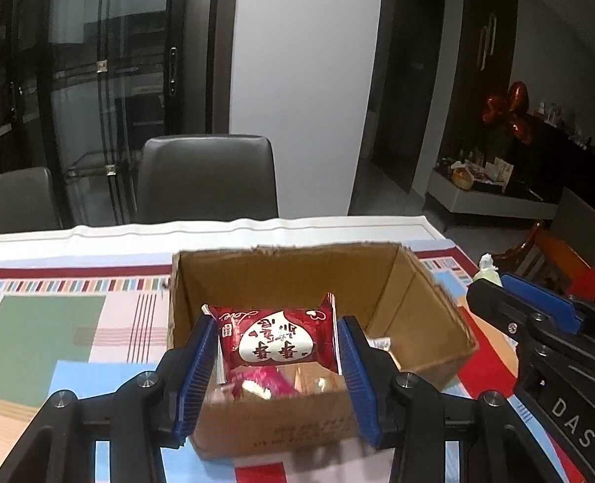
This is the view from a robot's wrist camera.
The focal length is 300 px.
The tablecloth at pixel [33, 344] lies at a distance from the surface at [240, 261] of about thirty-three centimetres.
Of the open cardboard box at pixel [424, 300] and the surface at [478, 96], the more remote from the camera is the surface at [478, 96].
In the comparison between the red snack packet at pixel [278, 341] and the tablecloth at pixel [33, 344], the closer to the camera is the red snack packet.
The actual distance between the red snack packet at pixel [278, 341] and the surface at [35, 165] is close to one hundred seventy-eight centimetres.
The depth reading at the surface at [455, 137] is two hundred twenty centimetres.
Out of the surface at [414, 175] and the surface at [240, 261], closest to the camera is the surface at [240, 261].
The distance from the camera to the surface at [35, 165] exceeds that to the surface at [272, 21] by eighteen centimetres.
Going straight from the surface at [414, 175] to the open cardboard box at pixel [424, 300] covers two hundred seventy centimetres.
